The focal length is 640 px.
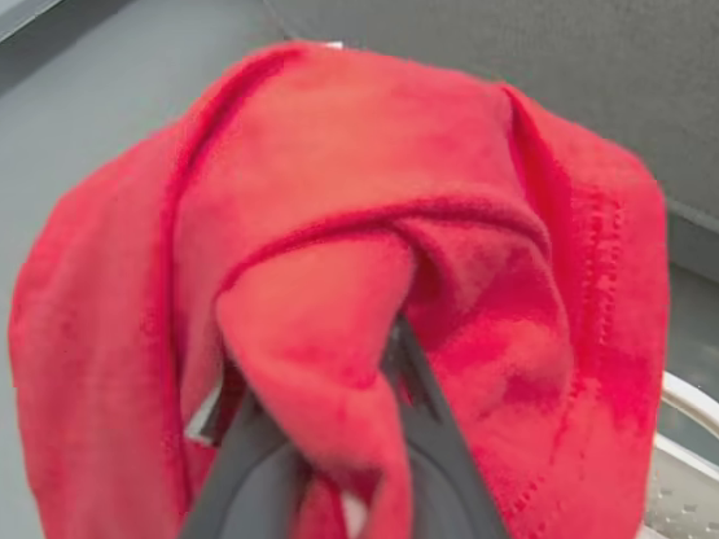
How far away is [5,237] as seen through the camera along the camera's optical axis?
49.0 cm

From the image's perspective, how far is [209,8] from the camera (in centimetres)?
66.0

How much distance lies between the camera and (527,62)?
0.376m

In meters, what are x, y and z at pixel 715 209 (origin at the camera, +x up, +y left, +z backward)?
(0.036, -0.211, -0.383)

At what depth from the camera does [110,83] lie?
59.2cm

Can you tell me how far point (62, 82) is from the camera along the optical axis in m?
0.589

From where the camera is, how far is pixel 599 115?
0.378 meters

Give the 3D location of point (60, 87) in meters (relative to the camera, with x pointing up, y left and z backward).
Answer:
(0.173, 0.283, -0.585)

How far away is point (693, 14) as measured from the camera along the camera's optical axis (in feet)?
1.027

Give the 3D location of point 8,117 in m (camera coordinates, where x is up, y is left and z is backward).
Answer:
(0.140, 0.321, -0.561)

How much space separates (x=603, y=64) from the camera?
13.89 inches

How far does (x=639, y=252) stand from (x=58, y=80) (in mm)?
595

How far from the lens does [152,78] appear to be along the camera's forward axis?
597 millimetres

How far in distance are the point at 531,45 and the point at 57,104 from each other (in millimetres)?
431
